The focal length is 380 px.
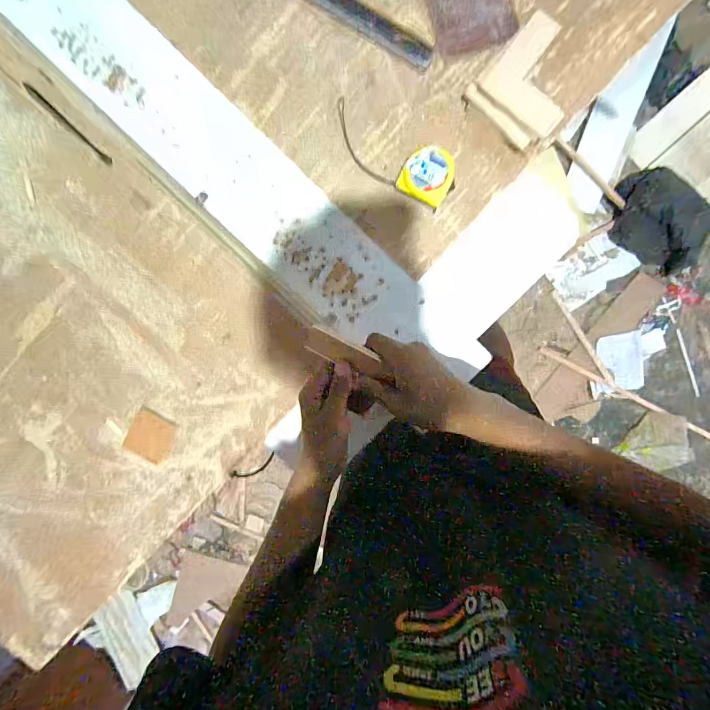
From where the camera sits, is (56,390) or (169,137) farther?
(56,390)

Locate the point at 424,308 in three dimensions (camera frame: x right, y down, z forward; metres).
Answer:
(0.097, -0.065, 0.527)

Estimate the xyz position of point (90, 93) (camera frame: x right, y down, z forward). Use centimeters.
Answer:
(-35.5, -35.0, 50.7)

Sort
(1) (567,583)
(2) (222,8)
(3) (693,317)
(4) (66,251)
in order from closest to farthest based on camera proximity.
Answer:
(1) (567,583), (2) (222,8), (4) (66,251), (3) (693,317)

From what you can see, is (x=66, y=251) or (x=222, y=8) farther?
(x=66, y=251)

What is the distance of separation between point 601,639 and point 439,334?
351 millimetres

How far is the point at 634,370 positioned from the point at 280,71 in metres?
1.427

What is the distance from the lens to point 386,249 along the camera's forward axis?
0.523 metres

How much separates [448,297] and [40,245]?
60.5 cm

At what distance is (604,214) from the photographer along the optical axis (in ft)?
4.014

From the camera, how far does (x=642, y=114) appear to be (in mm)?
1191

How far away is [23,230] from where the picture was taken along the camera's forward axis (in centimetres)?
55.5

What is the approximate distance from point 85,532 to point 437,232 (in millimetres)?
744

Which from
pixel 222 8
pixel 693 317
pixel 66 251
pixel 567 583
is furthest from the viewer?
pixel 693 317

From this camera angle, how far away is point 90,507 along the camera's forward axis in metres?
0.623

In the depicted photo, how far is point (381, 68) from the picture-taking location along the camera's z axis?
0.498 metres

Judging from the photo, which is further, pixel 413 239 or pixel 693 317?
pixel 693 317

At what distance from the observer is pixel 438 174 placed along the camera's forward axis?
1.587ft

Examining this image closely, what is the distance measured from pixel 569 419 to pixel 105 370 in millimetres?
1415

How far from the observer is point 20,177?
1.766ft

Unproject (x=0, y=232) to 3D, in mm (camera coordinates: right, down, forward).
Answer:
(-527, -182, 563)

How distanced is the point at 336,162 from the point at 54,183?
404mm

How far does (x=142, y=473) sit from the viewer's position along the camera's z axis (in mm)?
602
